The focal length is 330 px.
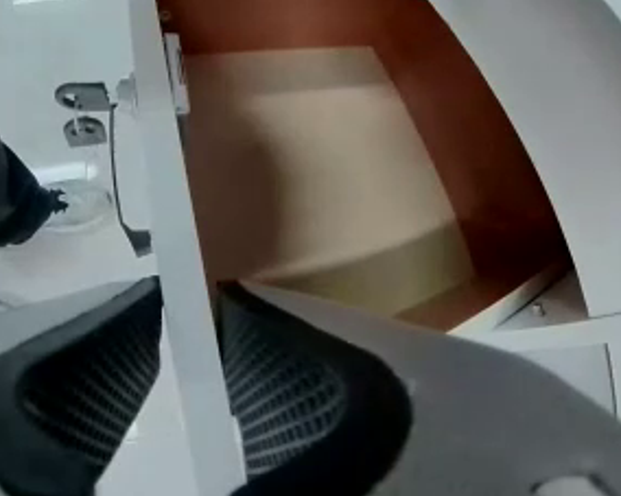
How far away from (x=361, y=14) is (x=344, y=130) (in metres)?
0.12

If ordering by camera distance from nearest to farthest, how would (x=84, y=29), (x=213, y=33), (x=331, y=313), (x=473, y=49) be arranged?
(x=331, y=313)
(x=473, y=49)
(x=213, y=33)
(x=84, y=29)

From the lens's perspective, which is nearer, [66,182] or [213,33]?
[213,33]

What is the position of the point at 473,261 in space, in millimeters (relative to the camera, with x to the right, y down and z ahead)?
(145, 17, 315)

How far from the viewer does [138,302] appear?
0.10 metres

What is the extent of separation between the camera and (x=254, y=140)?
260 millimetres

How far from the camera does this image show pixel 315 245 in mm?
263

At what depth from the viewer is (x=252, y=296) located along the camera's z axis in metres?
0.11

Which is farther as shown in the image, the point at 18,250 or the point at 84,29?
the point at 84,29

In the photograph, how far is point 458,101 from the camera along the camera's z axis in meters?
0.29

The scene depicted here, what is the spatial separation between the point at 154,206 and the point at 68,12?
3.347 ft

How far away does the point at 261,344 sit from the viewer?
99 millimetres

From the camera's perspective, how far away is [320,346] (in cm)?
8.4

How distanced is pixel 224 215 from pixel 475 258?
22.4 cm

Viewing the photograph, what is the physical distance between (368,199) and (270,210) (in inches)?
3.37

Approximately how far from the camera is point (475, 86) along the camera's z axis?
26.8 cm

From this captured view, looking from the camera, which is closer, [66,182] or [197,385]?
[197,385]

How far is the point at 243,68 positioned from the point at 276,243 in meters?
0.16

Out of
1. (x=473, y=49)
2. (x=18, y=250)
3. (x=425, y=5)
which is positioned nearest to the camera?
(x=473, y=49)

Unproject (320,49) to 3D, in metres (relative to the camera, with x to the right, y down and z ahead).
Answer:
(0.021, -0.197, 0.304)

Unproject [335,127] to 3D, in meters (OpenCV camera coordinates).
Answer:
(0.026, -0.104, 0.291)

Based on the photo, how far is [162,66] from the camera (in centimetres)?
10.1

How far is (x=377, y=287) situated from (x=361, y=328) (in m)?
0.19
